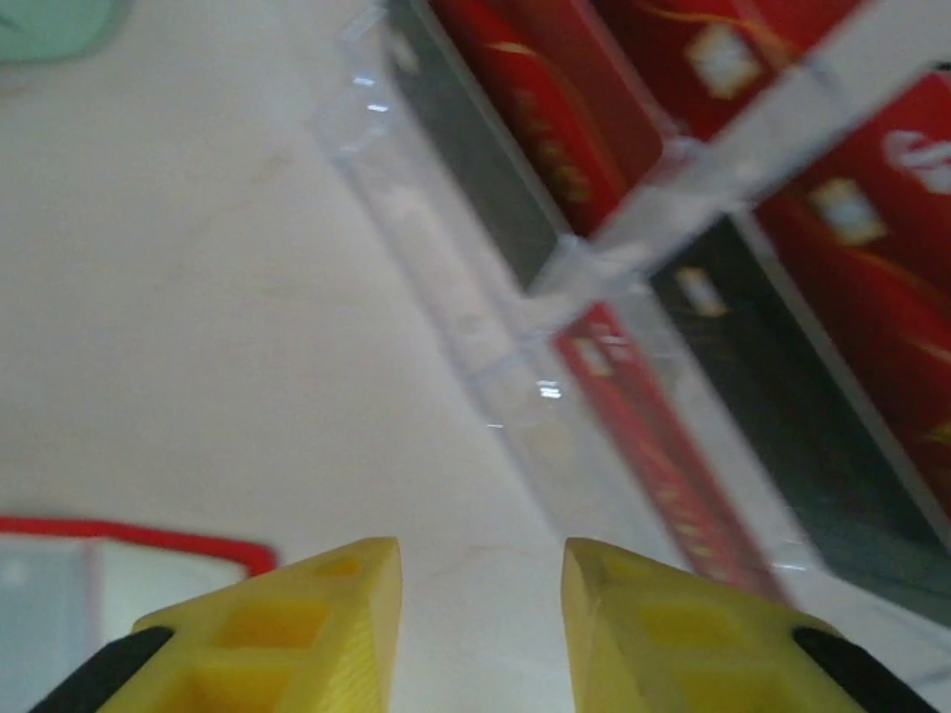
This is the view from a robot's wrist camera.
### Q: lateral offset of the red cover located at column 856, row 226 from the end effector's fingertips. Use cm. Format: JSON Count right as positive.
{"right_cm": 6.1}

